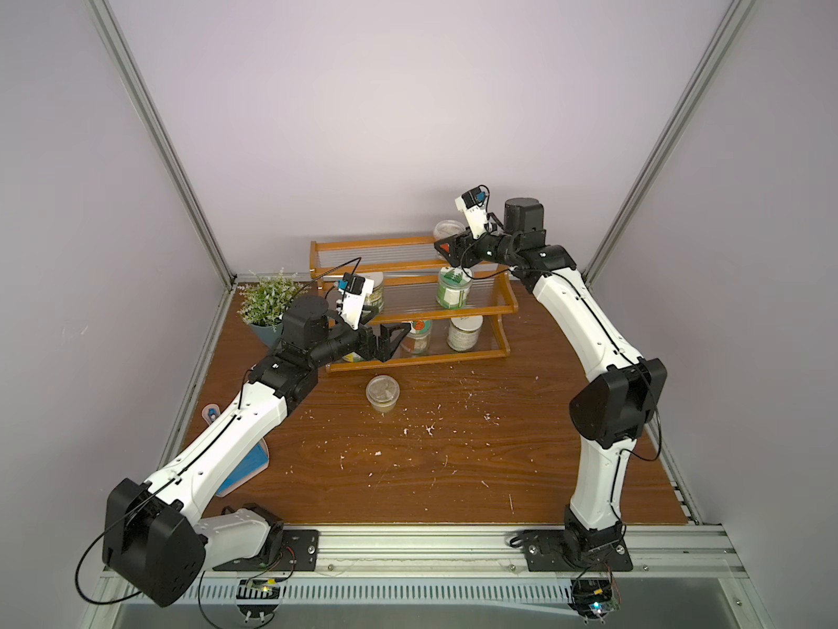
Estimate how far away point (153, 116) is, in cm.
86.0
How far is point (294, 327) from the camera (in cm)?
55.5
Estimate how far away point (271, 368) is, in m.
0.568
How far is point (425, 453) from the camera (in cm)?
87.7
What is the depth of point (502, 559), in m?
0.741
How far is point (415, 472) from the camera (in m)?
0.851
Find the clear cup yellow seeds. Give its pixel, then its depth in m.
(383, 391), 0.908 m
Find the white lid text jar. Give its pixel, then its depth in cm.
(463, 331), 97.7 cm
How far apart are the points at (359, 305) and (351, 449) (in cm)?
40.5
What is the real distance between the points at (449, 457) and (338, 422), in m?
0.274
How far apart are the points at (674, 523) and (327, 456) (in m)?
0.750
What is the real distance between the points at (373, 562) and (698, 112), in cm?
117.7
